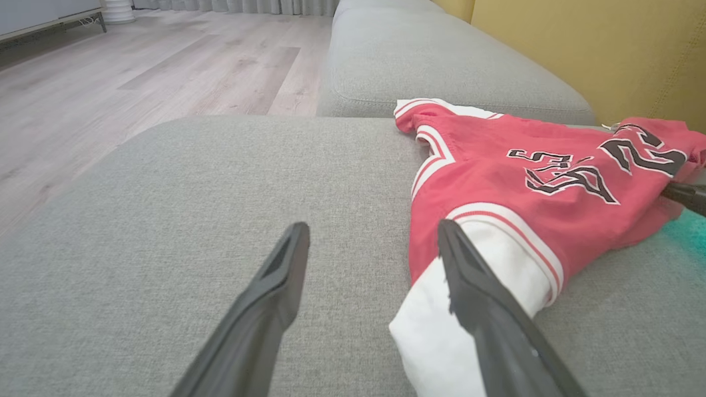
Measured from the camera, pixel (514, 145) is 335 mm away.
The range from the camera to pixel (60, 140) is 1127 mm.
The estimated depth of pixel (495, 250) from the camera is 148 mm.
The estimated depth of pixel (681, 266) from the camera is 214 mm.
Measured from the camera, pixel (324, 20) is 3176 mm away.
From the lens, pixel (654, 155) is about 251 mm away.
